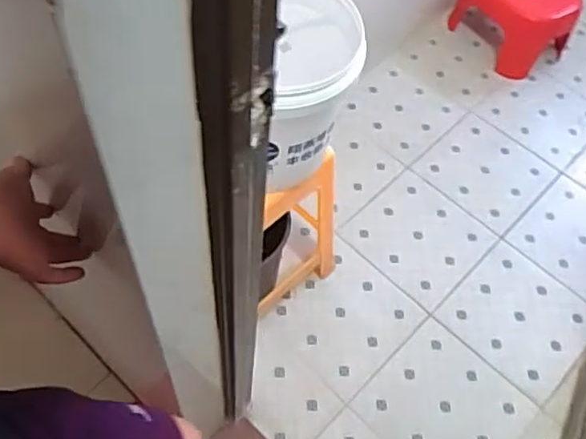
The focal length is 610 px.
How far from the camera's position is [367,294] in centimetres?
134.8

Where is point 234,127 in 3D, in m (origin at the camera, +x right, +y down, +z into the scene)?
(-0.043, -0.068, 0.445)

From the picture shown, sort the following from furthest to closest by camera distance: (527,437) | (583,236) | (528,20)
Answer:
(528,20) > (583,236) > (527,437)

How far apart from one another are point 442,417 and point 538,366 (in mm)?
236

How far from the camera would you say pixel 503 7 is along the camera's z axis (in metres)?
1.637

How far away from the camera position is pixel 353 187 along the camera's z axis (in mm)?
1478

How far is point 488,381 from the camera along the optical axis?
4.234 feet

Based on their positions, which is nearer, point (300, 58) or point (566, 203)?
point (300, 58)

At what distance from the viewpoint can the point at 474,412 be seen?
125.8 centimetres

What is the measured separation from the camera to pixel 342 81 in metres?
0.817

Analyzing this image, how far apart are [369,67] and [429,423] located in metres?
0.925

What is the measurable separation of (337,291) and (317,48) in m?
0.568

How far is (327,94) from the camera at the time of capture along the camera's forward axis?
2.653 feet

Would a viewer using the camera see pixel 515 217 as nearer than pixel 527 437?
No

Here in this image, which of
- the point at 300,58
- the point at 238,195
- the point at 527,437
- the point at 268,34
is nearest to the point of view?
the point at 268,34

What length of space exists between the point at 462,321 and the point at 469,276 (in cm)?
10.7

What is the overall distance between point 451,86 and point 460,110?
83mm

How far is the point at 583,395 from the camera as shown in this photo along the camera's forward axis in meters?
1.230

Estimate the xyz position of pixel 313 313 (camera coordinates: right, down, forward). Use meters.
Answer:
(0.042, 0.203, 1.331)

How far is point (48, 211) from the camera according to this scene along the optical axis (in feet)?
1.989

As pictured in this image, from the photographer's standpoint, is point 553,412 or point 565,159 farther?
point 565,159

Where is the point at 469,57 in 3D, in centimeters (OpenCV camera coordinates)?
(48.4, -44.9, 170.2)

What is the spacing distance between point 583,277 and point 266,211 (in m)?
0.822
